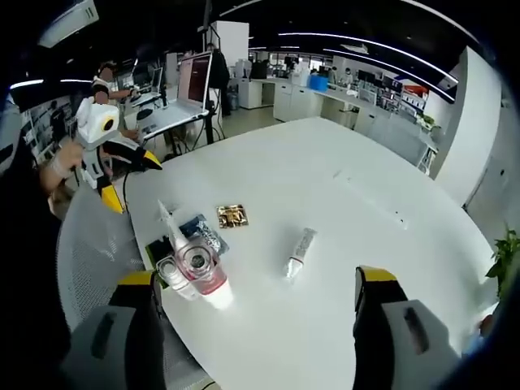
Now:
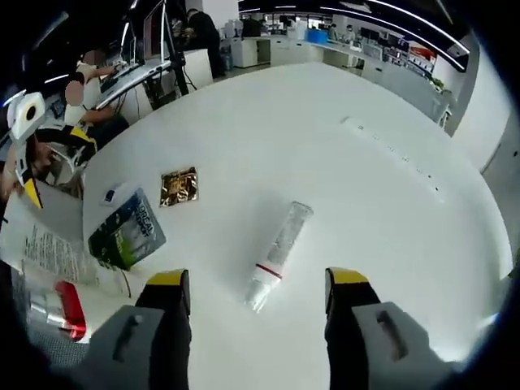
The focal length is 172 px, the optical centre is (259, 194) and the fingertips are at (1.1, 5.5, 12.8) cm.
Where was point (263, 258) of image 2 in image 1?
[293, 254]
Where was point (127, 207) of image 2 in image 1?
[191, 226]
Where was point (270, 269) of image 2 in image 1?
[298, 259]
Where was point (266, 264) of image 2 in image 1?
[295, 256]
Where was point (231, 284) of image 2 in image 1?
[273, 272]
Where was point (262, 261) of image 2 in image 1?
[293, 255]
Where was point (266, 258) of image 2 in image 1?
[295, 254]
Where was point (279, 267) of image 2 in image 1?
[302, 258]
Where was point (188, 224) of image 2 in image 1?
[243, 239]
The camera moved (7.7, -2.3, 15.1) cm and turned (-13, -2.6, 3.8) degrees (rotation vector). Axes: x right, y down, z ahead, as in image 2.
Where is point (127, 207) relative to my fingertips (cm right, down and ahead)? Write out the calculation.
In image 1: (191, 226)
Lens distortion: too large to triangulate
Depth by eye ≈ 21.6 cm
Right of the camera ≈ -21.3 cm
Down from the camera ≈ 2.2 cm
Offset = (right, down, depth) - fingertips = (-21.3, 2.2, 21.6) - (1.1, 5.5, 12.8) = (-22.4, -3.3, 8.8) cm
If I closed now, would that point be between the fingertips? no
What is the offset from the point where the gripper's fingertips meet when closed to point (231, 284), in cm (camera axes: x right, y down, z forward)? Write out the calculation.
In image 1: (273, 272)
Lens distortion: large, but it has little effect on this depth
With the camera's turn undone = (273, 272) rotated by (13, 2.6, -3.8) degrees = (283, 228)
Shift in y = 228 - 284 = -56 px
Pixels from centre = 228 - 194 = 34 px
Depth = (focal length * move down - pixels from centre * move ahead) / shift = (172 * (-2.3) - 34 * 15.1) / (-56) = (-395.6 - 513.4) / (-56) = -909 / (-56) = 16.2 cm
Right of the camera ≈ -3.0 cm
Down from the camera ≈ 9.6 cm
Offset = (right, down, depth) - fingertips = (-3.0, 9.6, 16.2) - (1.1, 5.5, 12.8) = (-4.1, 4.1, 3.4) cm
If I closed now, would that point be between the fingertips? no
